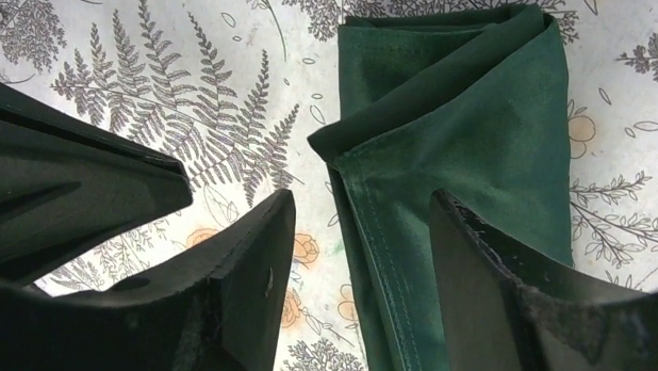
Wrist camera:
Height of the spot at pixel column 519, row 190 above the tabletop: 0.7 inches
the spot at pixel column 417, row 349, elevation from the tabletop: 1.0 inches
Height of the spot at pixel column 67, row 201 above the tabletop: 3.7 inches
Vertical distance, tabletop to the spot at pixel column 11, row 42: 0.0 inches
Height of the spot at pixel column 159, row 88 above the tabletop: 0.0 inches
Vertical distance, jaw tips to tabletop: 2.0 inches
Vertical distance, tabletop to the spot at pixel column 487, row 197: 0.8 inches
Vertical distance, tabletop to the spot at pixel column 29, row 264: 4.0 inches
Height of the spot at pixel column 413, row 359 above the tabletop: 1.1 inches
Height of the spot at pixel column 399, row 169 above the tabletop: 1.2 inches
